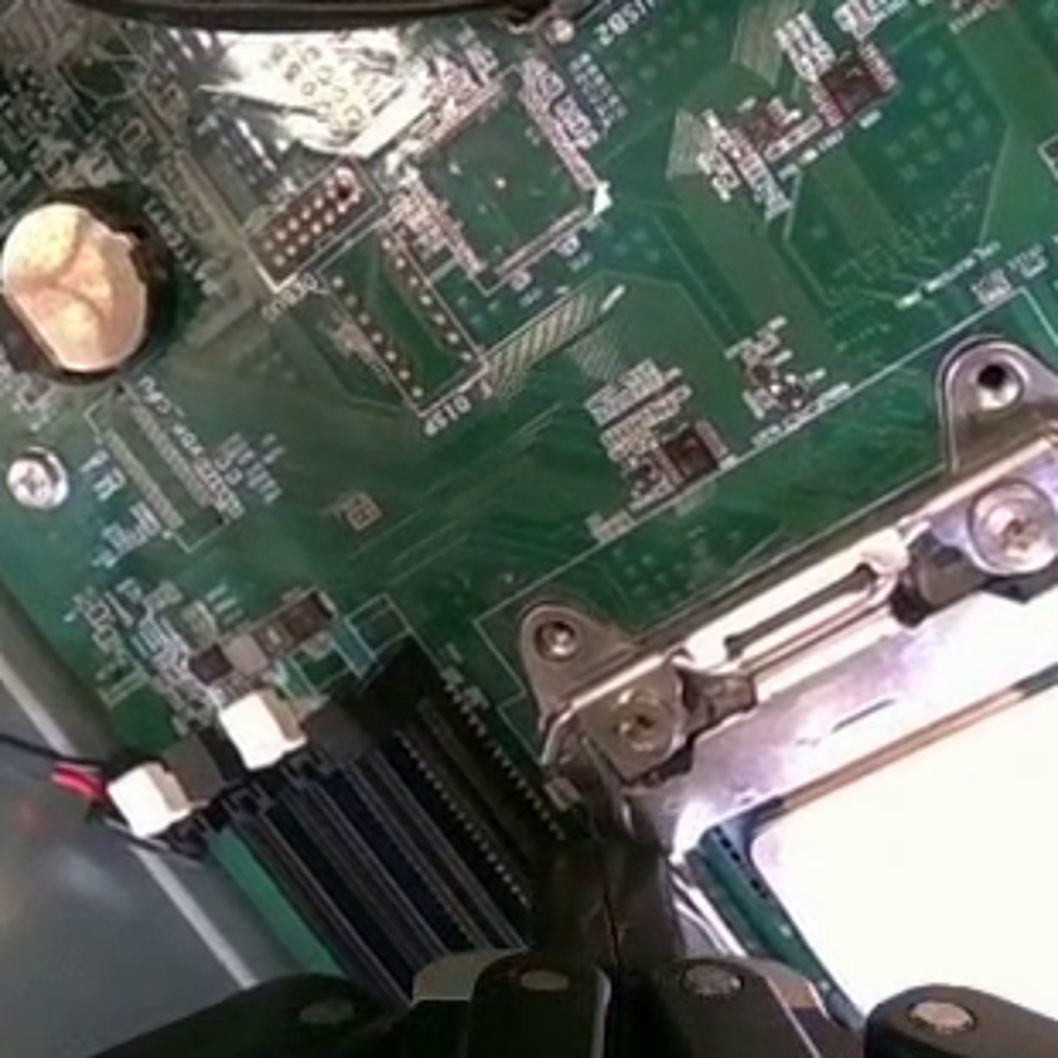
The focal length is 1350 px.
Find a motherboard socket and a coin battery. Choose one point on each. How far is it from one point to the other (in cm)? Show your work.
Motherboard socket: pixel (957, 588), depth ≈ 14.0 cm
Coin battery: pixel (69, 284), depth ≈ 15.7 cm
Gap across the image ≈ 10.4 cm
Depth gap = 15.7 - 14.0 = 1.7 cm
Straight-line distance = √(gap across the image² + depth gap²) = √(10.4² + 1.7²) = 10.5 cm
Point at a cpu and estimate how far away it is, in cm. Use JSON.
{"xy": [1005, 858], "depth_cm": 14.5}
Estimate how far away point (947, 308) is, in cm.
13.5
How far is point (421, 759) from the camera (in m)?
0.17
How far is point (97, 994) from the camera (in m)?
0.17
